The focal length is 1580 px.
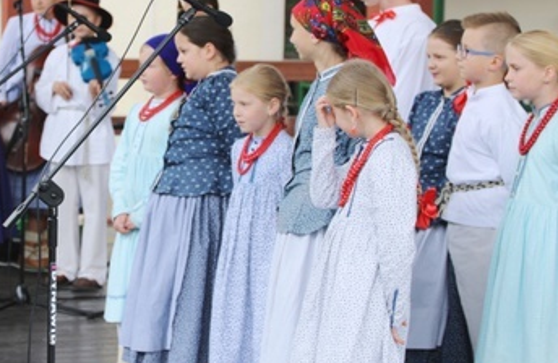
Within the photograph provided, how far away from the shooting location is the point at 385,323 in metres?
4.33

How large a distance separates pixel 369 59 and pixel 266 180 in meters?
0.60

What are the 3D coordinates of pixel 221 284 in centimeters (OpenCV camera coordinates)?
(-19, 34, 520)

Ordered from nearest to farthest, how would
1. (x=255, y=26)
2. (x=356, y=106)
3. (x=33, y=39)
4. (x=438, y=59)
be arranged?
(x=356, y=106) < (x=438, y=59) < (x=33, y=39) < (x=255, y=26)

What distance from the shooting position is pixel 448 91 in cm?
530

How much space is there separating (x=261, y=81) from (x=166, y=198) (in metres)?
0.68

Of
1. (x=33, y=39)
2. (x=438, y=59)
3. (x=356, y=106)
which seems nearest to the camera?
(x=356, y=106)

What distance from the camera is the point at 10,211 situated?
8387 mm

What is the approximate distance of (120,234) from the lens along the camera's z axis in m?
5.80

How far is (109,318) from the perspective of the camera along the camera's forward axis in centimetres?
588

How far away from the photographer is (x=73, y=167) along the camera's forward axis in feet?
27.1

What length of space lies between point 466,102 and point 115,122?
5.08 metres

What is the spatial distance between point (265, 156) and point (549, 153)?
0.93 meters

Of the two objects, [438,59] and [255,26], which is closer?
[438,59]

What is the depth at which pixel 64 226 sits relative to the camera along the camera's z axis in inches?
328

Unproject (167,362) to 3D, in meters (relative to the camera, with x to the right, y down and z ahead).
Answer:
(-0.39, 0.63, 5.45)

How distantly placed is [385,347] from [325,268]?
0.92 feet

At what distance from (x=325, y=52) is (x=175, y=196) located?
94 cm

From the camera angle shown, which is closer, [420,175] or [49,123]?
[420,175]

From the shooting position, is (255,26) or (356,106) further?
(255,26)

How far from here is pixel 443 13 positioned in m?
15.2

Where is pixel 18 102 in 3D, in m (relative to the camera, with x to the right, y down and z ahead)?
(-1.42, -0.43, 8.55)

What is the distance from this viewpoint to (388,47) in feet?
18.6
